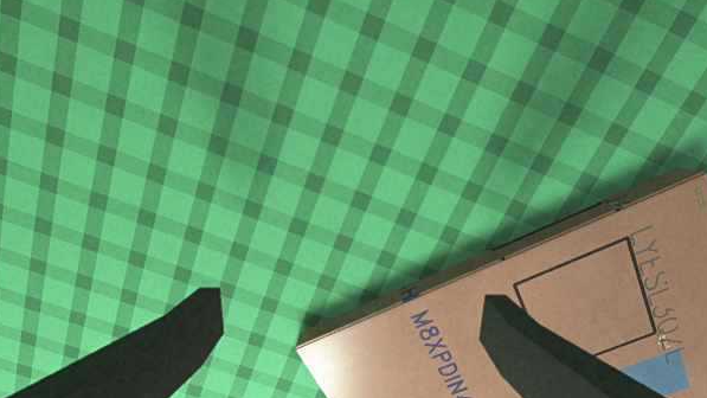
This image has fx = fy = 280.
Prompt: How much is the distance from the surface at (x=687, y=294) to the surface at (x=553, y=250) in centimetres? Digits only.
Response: 7.1

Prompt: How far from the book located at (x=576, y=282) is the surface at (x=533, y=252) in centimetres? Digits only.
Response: 2.7

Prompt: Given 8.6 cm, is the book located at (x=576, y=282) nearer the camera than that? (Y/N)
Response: N

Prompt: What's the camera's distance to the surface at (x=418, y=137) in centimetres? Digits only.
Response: 13.0

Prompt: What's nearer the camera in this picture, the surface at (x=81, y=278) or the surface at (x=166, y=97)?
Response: surface at (x=166, y=97)

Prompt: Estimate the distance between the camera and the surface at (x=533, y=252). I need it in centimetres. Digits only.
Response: 13.1

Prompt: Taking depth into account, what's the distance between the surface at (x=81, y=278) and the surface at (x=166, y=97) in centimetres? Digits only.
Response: 11.0

